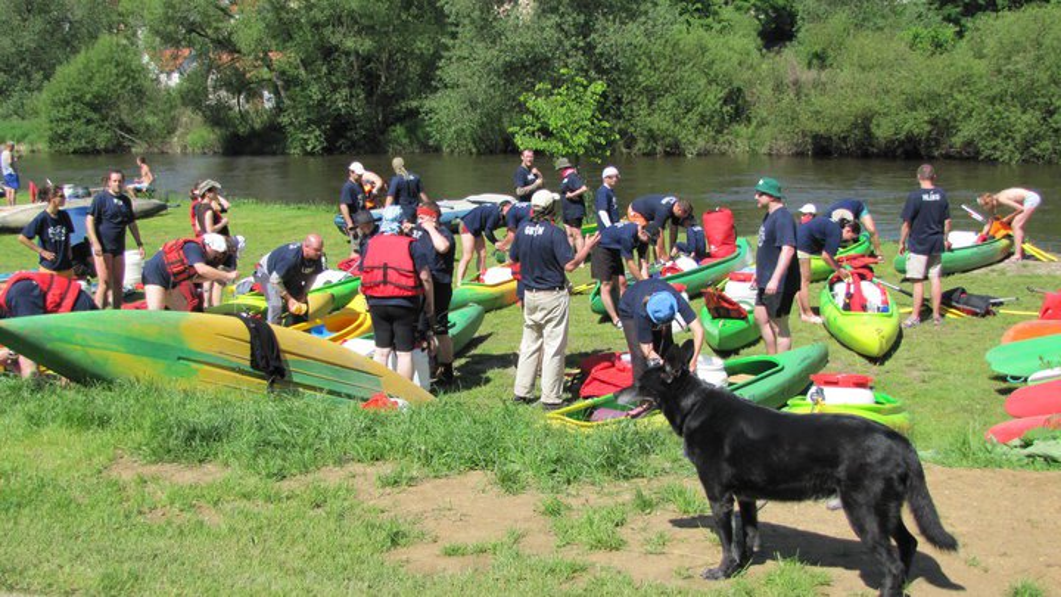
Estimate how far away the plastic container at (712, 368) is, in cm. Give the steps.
Edges: (714, 354), (714, 386)
Actual span ≈ 26.3 cm
Span in the image = 386 − 354 = 32 px
Focal length ≈ 1020 px
Depth = focal length × actual span ÷ span in the image = 1020 × 26.3 ÷ 32 = 838.3 cm
